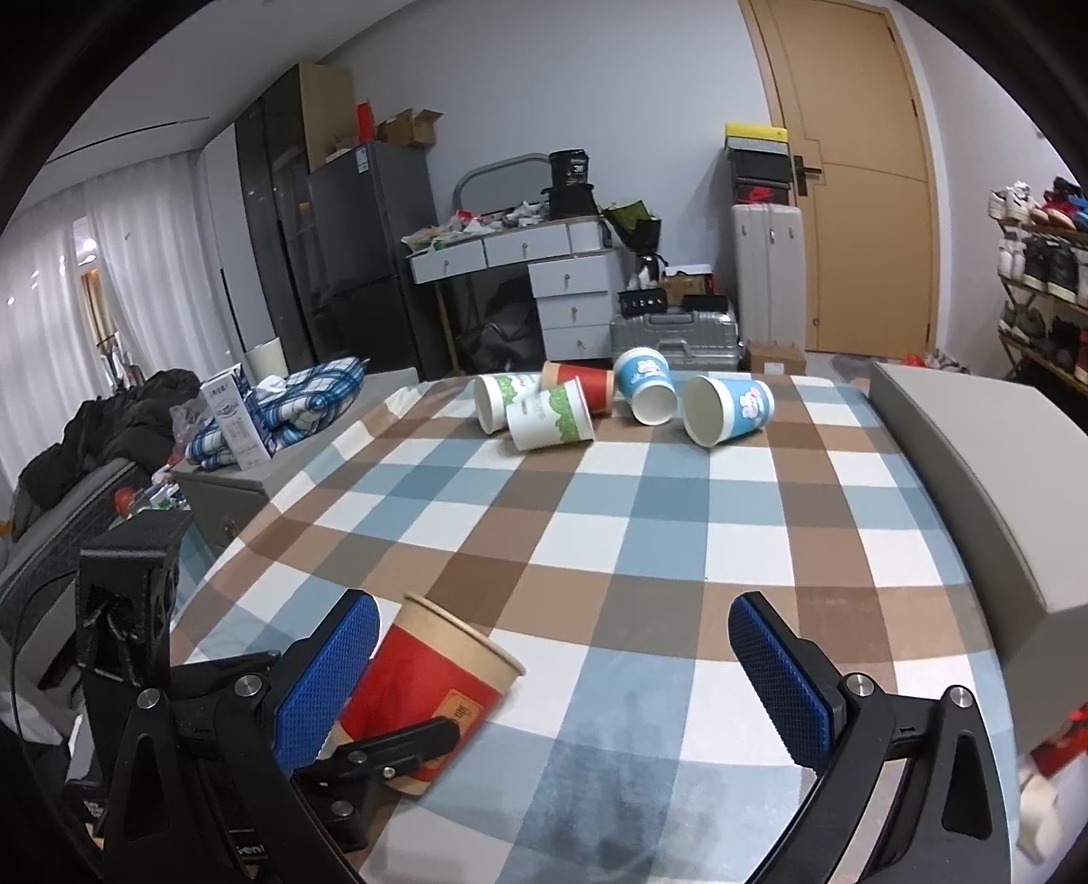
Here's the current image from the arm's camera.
(1) Put a dot at the midpoint of the blue cup seen at x=644, y=379 and the red cup seen at x=432, y=667: is the blue cup seen at x=644, y=379 to the dot's left or right? Answer in JSON.
Solution: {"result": "right"}
(2) Would a camera move just long enough to touch the blue cup seen at x=644, y=379 be too short to touch the red cup seen at x=432, y=667? Answer in JSON.
Solution: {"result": "no"}
(3) To place a cup beside the blue cup seen at x=644, y=379 on the side away from the red cup seen at x=432, y=667, should it go left or right of the blue cup seen at x=644, y=379 in the image? Answer in JSON.
Solution: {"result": "right"}
